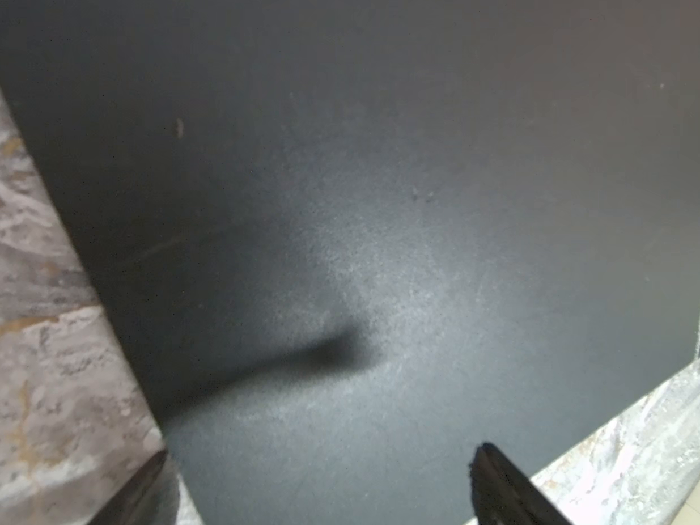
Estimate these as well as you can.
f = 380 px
> Is pixel (578, 295) nearer than 0.3 metres to the camera or not?
yep
> Find which of pixel (202, 382) and pixel (610, 224) lies farther from the camera.
pixel (610, 224)
> Is pixel (564, 462) farther from the camera than pixel (435, 314), or is it the other way around?
pixel (564, 462)
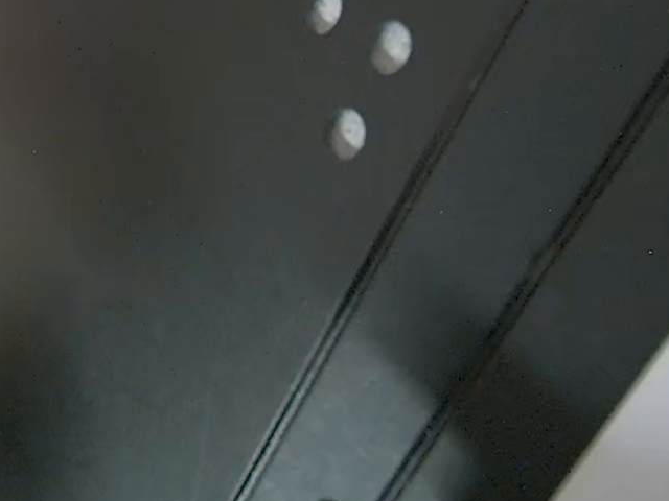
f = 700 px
> Is pixel (63, 467) nearer than 0.11 metres to the camera or not?
nope
> Find which of pixel (558, 129) and pixel (107, 354) lies farther from the camera.
pixel (107, 354)
> Is pixel (620, 426) farther from the camera than pixel (69, 490), or is it the other way around?
pixel (69, 490)
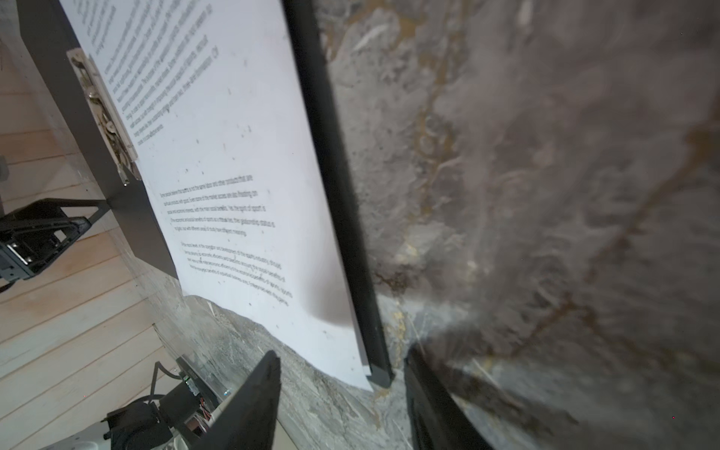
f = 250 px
> Is pixel (247, 177) nearer than 0.04 metres to the camera or not?
nope
> Find which of pixel (412, 387) and pixel (256, 221) lies farther from the camera.
pixel (256, 221)
> Is pixel (519, 273) farther from the camera than pixel (293, 138), or is it the other way around?
pixel (293, 138)
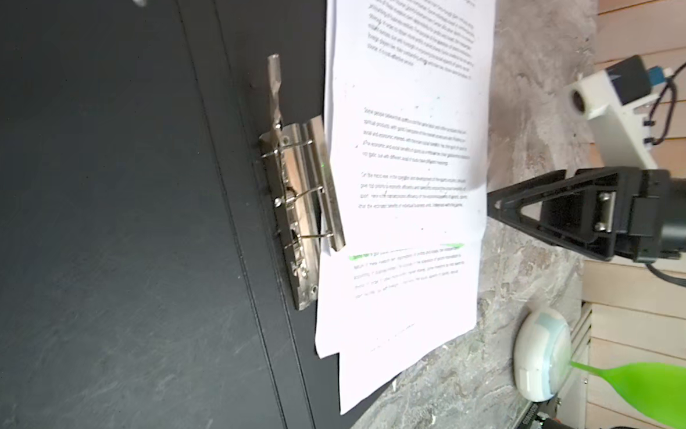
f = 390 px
> Is pixel (145, 411) nearer than 0.07 metres to the camera or not?
nope
> Find which of pixel (496, 238) and pixel (425, 18) lies farther from the camera.
pixel (496, 238)
> Is pixel (629, 239) farther from the camera than pixel (610, 2), or is it the other way around?
pixel (610, 2)
